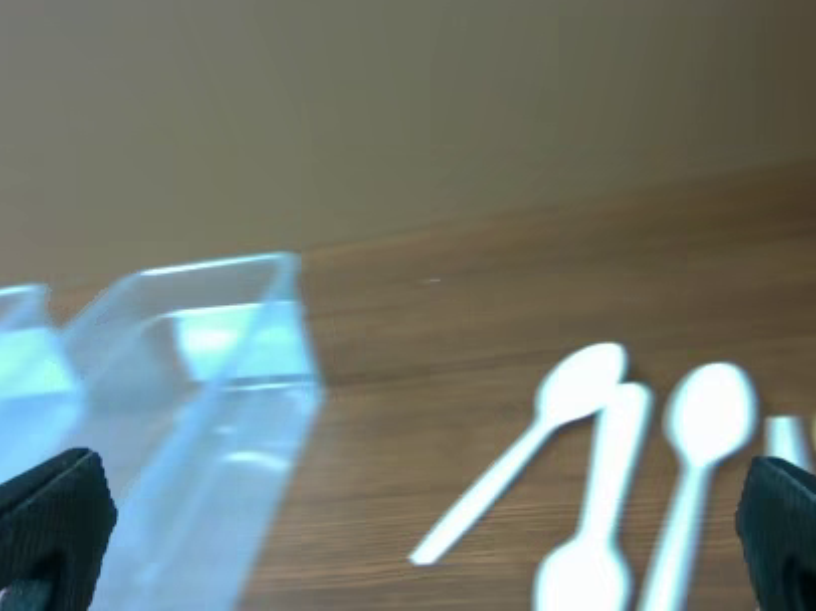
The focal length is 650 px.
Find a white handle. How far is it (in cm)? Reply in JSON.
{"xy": [481, 493], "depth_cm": 33.1}
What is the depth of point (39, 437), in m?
0.46
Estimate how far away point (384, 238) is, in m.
0.64
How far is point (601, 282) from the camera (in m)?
0.48
